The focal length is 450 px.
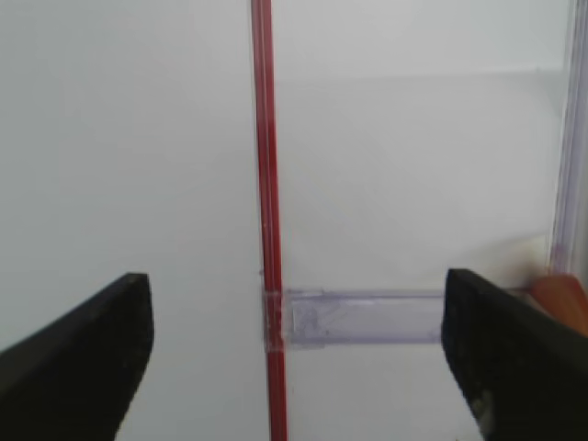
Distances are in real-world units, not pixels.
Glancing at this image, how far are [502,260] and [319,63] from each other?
0.154 meters

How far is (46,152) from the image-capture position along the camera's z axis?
26.1cm

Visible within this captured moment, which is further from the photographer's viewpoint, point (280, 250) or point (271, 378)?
point (271, 378)

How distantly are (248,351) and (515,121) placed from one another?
8.17 inches

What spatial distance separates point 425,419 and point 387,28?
0.241m

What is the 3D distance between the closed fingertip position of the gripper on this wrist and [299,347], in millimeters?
177

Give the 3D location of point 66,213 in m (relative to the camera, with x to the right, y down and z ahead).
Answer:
(-0.136, 0.008, 0.270)

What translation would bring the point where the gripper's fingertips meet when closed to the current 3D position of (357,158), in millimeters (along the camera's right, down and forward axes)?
(34, -51, 131)

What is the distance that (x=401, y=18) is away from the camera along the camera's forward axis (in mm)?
232

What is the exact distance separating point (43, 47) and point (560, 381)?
273 millimetres

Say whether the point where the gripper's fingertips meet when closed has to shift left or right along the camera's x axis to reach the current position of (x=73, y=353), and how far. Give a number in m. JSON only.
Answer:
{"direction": "left", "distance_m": 0.041}

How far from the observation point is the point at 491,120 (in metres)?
0.243

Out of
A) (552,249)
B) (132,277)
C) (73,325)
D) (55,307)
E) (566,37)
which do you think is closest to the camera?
(73,325)

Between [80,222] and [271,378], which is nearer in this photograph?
[80,222]

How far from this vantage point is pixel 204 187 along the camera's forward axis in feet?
0.857

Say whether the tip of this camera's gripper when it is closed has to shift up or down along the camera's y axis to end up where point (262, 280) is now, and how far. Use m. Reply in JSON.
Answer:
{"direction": "down", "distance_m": 0.022}

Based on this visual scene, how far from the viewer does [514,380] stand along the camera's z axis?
8.6 centimetres

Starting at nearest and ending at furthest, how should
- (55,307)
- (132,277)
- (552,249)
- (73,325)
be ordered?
(73,325) → (132,277) → (552,249) → (55,307)

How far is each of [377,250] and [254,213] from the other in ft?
0.247

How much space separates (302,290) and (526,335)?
198 mm

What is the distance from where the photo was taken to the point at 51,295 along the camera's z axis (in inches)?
11.21

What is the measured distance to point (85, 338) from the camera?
0.284 ft

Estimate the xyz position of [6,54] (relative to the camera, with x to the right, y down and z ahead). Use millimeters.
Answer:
(-158, -79, 248)

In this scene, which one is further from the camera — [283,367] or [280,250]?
[283,367]

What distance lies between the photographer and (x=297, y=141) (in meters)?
0.251

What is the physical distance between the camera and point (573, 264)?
25.3cm

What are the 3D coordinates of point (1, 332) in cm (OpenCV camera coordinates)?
(-19.1, 8.6, 29.4)
